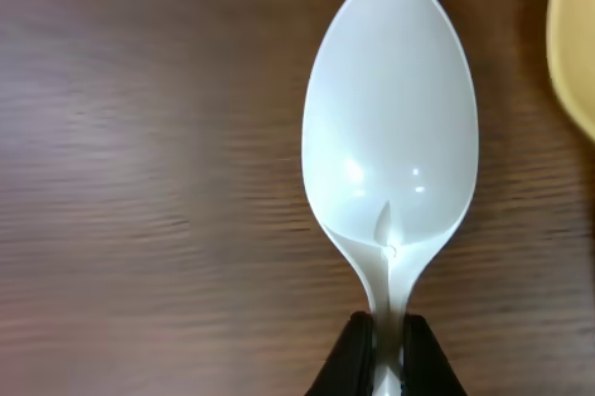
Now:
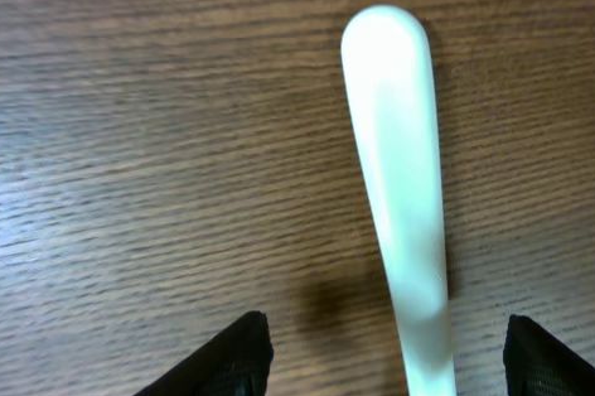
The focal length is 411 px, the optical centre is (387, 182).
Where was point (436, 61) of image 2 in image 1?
out of view
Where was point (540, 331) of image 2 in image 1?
on the gripper
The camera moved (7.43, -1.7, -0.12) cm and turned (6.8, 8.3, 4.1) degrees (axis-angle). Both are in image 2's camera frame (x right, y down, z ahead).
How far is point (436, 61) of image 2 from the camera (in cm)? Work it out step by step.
Same point in image 1: out of view, so can't triangulate
Depth ≈ 11.1 cm
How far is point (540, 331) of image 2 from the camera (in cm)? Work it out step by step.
Same point in image 1: it moves with the camera, so can't triangulate
Depth ≈ 8.1 cm
